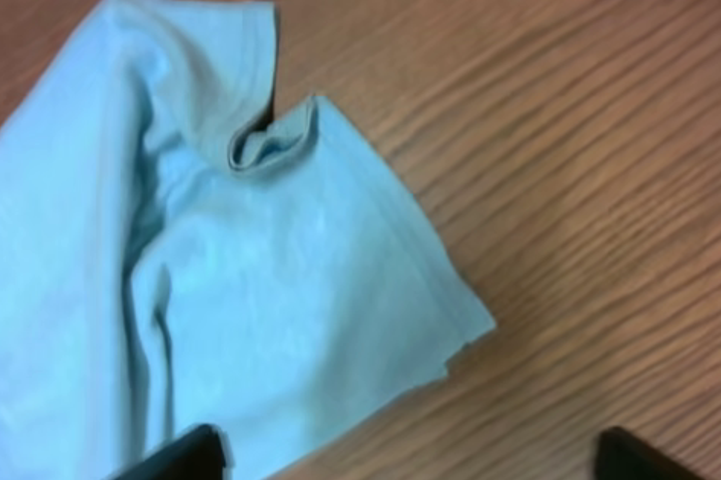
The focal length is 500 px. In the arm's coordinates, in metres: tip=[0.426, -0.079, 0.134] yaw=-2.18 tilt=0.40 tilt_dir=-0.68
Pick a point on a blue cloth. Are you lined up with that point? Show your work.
Blue cloth: at (191, 273)
Where the gripper would land: (401, 337)
Error right in the image ≈ -0.100 m
Error up in the image ≈ 0.029 m
Image right, in the arm's axes = (cos(yaw), sin(yaw)) = (cos(-2.18), sin(-2.18)) = (-0.572, -0.820)
Image up, in the arm's axes = (-sin(yaw), cos(yaw)) = (0.820, -0.572)
Move = error right * image right + error up * image up = -0.100 * (-0.572, -0.820) + 0.029 * (0.820, -0.572) = (0.081, 0.065) m
Goal = tip + move = (0.426, -0.079) + (0.081, 0.065) = (0.507, -0.014) m
Length of the move = sqrt(0.081^2 + 0.065^2) = 0.104 m
Lined up (within 0.02 m)? 0.104 >= 0.02, so no
